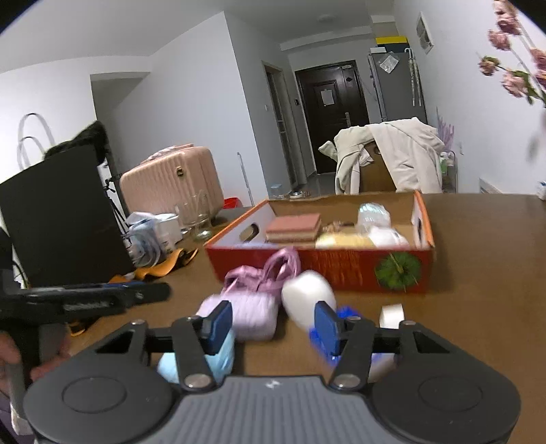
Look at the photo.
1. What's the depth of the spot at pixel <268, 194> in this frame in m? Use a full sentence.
The camera depth at the spot at pixel <268, 194> is 3.01 m.
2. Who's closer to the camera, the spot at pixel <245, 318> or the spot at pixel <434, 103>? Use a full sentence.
Measured from the camera, the closer of the spot at pixel <245, 318> and the spot at pixel <434, 103> is the spot at pixel <245, 318>.
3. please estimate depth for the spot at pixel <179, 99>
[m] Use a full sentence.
From the look of it, the spot at pixel <179, 99> is 2.74 m from the camera.
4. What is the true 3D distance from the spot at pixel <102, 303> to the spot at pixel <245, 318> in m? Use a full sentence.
The spot at pixel <102, 303> and the spot at pixel <245, 318> sit about 0.15 m from each other.
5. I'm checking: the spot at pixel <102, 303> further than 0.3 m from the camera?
no
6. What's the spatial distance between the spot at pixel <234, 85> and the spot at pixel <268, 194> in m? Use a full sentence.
Measured point to point, the spot at pixel <234, 85> and the spot at pixel <268, 194> are 1.39 m apart.
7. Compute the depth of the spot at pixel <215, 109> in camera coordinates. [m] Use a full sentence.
In this image, the depth of the spot at pixel <215, 109> is roughly 2.67 m.
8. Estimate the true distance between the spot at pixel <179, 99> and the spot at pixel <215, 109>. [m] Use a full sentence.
The segment joining the spot at pixel <179, 99> and the spot at pixel <215, 109> has a length of 0.60 m.
